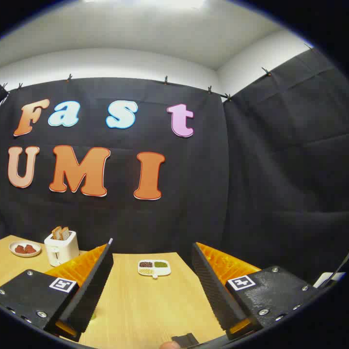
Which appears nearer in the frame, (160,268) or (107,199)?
(160,268)

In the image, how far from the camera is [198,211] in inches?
35.16

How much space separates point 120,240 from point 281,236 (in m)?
0.844

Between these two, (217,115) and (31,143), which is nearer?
(31,143)

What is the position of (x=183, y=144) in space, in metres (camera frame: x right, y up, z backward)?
(0.057, 0.208, -0.938)

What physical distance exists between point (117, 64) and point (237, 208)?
178.5cm

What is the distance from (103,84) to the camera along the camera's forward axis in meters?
0.884

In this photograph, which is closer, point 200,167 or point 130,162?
point 130,162

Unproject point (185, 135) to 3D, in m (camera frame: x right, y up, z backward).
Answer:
(0.074, 0.272, -0.954)

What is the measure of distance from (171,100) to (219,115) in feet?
1.246

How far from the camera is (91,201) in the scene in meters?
0.747

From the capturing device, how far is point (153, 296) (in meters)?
0.392

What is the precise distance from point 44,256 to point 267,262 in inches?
44.51

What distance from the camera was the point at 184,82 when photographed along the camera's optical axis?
131.7 centimetres

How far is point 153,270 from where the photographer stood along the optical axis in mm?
567

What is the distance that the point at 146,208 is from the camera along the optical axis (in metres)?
0.822

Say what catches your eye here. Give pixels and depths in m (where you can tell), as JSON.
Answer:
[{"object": "white toaster", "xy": [61, 247], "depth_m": 0.447}, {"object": "wooden table", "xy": [139, 305]}, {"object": "plate", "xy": [25, 249]}, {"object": "small white divided dish", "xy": [154, 267], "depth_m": 0.594}]

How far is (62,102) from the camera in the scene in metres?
0.791
